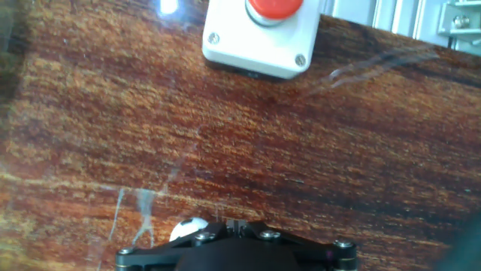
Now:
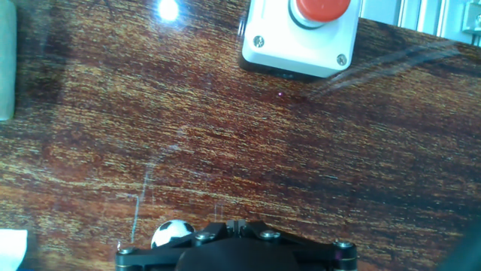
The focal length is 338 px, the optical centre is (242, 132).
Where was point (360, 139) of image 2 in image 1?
[328, 143]
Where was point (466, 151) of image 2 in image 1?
[438, 158]
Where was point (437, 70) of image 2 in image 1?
[411, 73]
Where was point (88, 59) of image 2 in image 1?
[47, 53]
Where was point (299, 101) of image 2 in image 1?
[266, 102]
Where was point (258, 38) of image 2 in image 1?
[213, 34]
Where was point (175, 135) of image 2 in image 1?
[136, 134]
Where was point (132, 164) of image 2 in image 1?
[90, 163]
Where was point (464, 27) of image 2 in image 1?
[440, 29]
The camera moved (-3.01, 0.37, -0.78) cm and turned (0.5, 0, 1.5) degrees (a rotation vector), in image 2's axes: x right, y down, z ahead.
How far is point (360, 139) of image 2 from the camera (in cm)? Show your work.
In image 1: (328, 143)
Lens distortion: small
Without the rotation = (328, 143) rotated by (-0.5, 0, -1.5) degrees = (328, 144)
Disparity in x = 328 - 360 = -32 px
Pixels from centre = 328 - 242 = 86 px
Depth = (focal length · move right - pixels from centre · move ahead) / disparity = (338 · (-3.01) - 86 · (-0.78)) / (-32) = (-1017.38 - (-67.08)) / (-32) = -950.3 / (-32) = 29.7 cm
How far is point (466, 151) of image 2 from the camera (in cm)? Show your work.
In image 1: (438, 158)
Lens distortion: small
Without the rotation = (438, 158) rotated by (-0.5, 0, -1.5) degrees = (439, 156)
Disparity in x = 439 - 466 = -27 px
Pixels from centre = 439 - 242 = 197 px
Depth = (focal length · move right - pixels from centre · move ahead) / disparity = (338 · (-3.01) - 197 · (-0.78)) / (-27) = (-1017.38 - (-153.66)) / (-27) = -863.72 / (-27) = 32.0 cm
